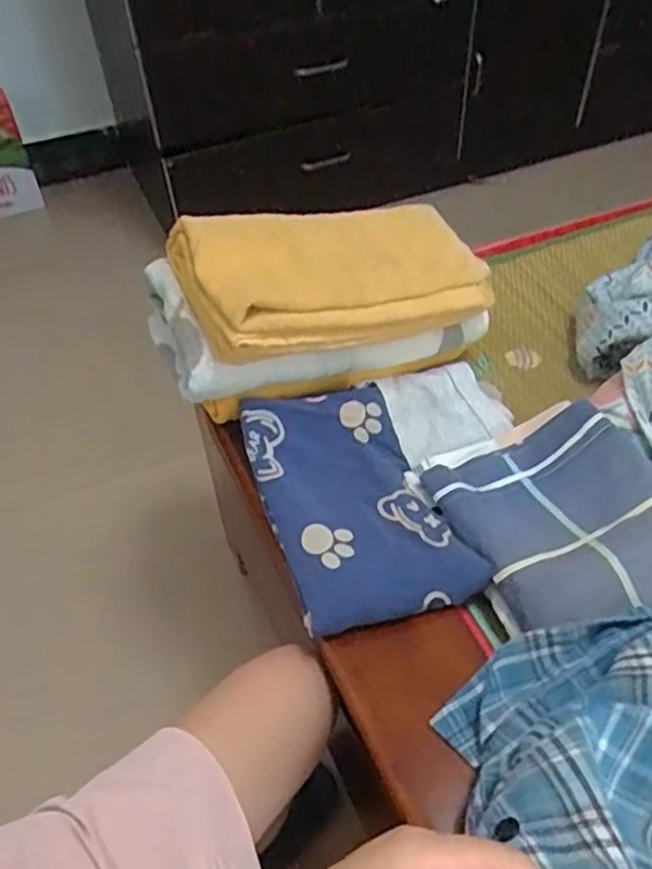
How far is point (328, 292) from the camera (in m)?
0.655
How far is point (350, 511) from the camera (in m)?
0.621
